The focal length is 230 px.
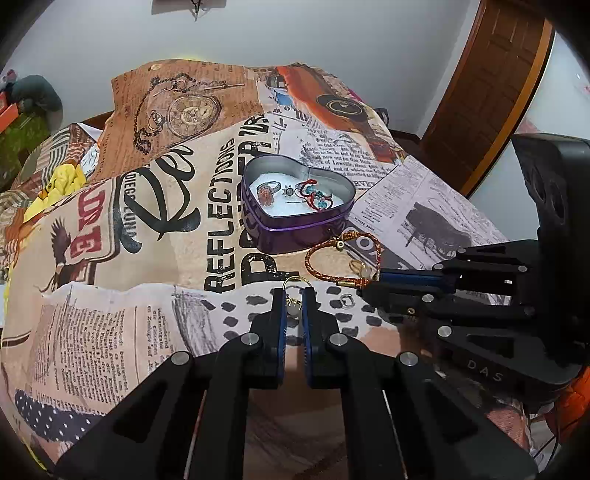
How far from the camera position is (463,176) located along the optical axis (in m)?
1.469

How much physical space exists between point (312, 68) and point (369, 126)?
0.326m

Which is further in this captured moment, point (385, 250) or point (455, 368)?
point (385, 250)

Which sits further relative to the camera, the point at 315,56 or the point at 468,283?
the point at 315,56

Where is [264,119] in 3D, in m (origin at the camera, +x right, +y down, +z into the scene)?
(-0.051, -0.189, 0.326)

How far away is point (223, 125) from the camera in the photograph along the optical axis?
38.2 centimetres

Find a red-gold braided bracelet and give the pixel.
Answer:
(332,275)

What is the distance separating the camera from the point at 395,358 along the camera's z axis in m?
0.067

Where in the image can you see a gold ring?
[294, 286]

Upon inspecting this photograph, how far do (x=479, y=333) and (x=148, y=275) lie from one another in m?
0.209

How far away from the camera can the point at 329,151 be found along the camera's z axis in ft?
0.933

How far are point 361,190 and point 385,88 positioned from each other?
1735mm

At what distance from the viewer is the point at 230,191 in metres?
0.213

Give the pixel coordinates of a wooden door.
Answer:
[490, 92]

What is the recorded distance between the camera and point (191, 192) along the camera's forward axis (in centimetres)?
22.1

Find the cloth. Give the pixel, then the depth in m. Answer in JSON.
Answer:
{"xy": [110, 259], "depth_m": 0.148}

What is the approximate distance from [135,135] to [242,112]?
249 millimetres

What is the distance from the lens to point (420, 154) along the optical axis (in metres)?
1.781

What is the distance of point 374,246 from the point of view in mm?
193

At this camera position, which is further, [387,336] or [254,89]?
[254,89]

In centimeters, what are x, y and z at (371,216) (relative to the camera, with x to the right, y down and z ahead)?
(7.6, -2.2, 22.1)

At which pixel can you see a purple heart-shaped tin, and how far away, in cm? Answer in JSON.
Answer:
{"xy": [295, 231], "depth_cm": 15.8}
